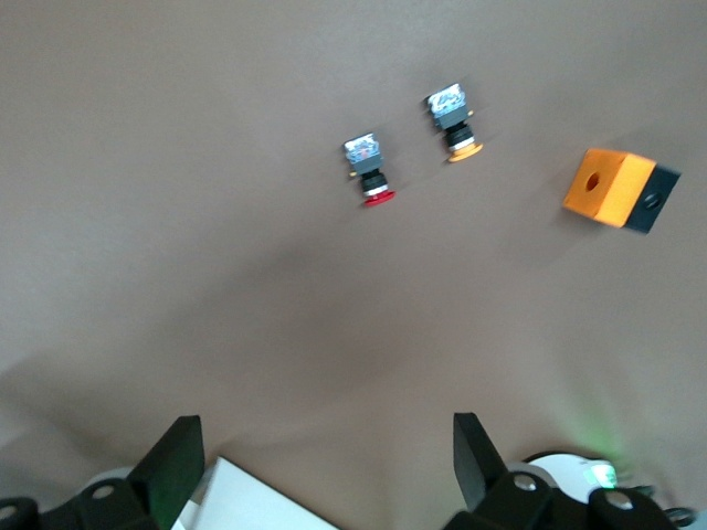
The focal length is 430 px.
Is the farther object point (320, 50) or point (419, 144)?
point (419, 144)

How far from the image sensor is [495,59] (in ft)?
1.515

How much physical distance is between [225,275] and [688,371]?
66.1 cm

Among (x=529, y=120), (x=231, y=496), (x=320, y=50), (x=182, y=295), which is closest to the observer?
(x=320, y=50)

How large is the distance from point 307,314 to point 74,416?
0.369m

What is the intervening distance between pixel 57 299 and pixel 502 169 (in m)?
0.574

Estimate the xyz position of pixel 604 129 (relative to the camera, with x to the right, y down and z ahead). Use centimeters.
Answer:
(28.8, -15.9, 49.1)

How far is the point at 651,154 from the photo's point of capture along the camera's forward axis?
503 millimetres

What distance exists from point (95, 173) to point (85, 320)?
0.194m

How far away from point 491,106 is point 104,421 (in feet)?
2.161

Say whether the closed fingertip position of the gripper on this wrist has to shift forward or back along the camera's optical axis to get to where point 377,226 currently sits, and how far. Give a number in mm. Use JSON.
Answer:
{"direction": "forward", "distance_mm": 357}

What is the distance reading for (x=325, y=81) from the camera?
1.519ft

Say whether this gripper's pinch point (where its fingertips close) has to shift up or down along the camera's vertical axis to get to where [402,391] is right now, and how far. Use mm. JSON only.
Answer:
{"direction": "down", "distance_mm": 116}

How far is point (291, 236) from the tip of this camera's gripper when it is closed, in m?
0.376

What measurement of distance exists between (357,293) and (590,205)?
28.7 centimetres

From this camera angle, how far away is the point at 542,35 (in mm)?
456

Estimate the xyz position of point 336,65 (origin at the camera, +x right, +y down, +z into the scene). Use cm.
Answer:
(-2.1, -21.7, 45.8)

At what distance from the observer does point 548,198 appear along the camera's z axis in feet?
1.694

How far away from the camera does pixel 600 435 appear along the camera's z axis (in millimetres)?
643

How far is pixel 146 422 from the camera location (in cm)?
60.4

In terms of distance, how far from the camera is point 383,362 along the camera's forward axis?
58.6cm

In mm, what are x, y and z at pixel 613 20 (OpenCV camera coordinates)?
(275, -264, 453)

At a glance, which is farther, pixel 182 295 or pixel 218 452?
pixel 218 452

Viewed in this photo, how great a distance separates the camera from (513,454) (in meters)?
0.649

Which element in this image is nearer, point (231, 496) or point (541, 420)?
point (231, 496)

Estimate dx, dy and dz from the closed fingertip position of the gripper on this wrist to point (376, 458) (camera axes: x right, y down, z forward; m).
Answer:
(0.041, 0.230, 0.478)

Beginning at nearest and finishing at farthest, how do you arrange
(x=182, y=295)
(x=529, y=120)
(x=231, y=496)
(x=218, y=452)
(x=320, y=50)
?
(x=320, y=50), (x=529, y=120), (x=182, y=295), (x=231, y=496), (x=218, y=452)
